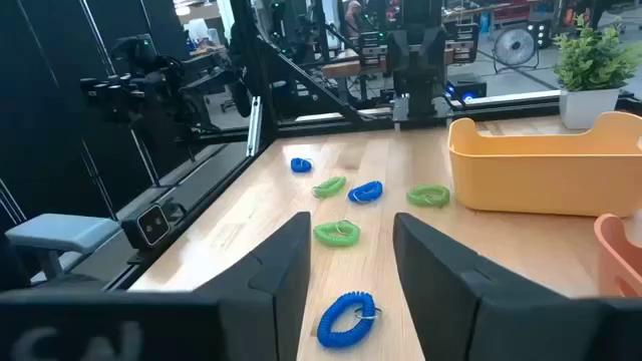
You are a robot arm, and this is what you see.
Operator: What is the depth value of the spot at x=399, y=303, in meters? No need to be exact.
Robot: around 0.29 m
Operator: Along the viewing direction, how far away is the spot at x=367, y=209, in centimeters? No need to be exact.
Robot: around 43 cm
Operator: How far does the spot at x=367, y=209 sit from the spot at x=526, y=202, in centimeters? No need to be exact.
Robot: around 18 cm
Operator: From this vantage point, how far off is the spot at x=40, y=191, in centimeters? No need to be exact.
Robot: around 233 cm
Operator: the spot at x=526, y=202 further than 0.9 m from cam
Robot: no
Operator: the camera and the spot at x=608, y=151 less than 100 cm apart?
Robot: yes
